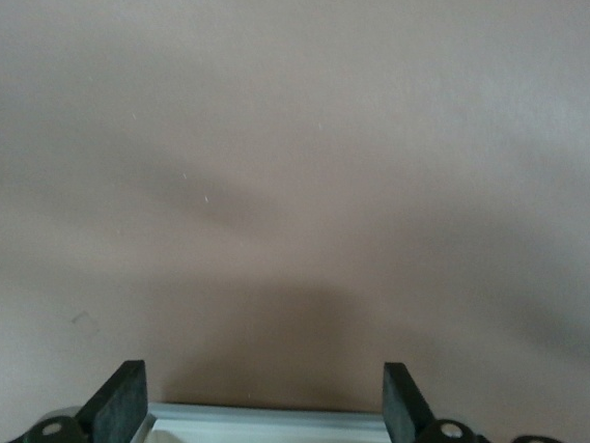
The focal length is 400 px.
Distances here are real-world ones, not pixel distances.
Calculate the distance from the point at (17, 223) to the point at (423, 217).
35.1 cm

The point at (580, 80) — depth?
29.8 cm

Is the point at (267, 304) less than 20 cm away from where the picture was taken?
No

